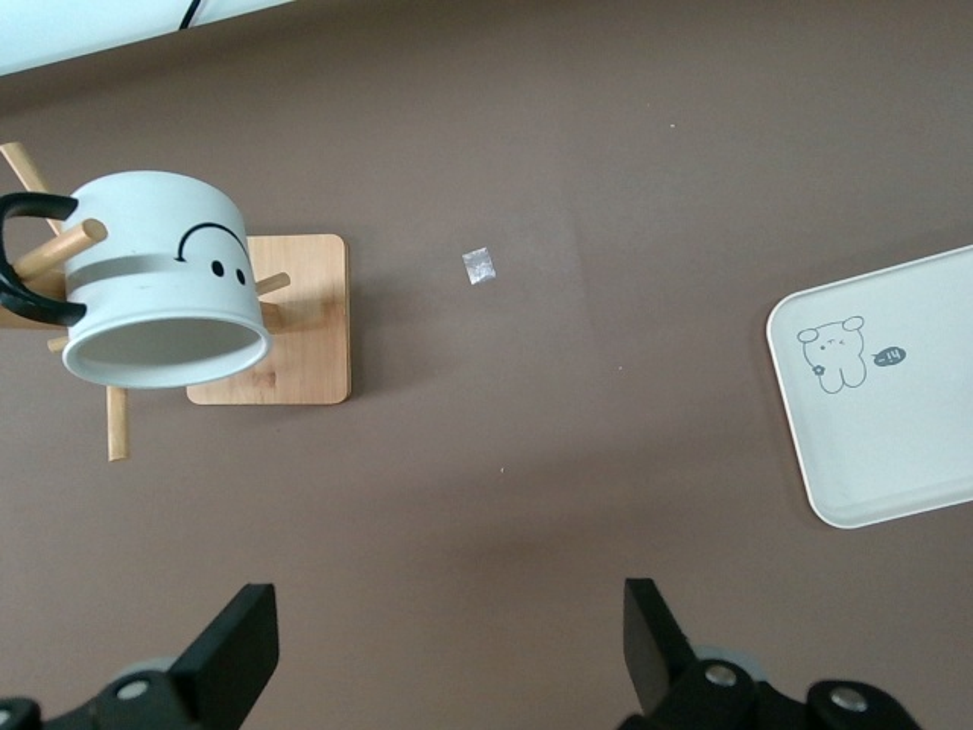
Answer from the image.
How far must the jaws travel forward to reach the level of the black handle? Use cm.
9.1 cm ahead.
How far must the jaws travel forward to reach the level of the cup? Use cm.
10.9 cm ahead.
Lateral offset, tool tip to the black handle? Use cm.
About 18.8 cm left.
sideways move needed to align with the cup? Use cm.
Looks like 14.0 cm left.
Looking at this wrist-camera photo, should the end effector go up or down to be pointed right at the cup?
Go up.
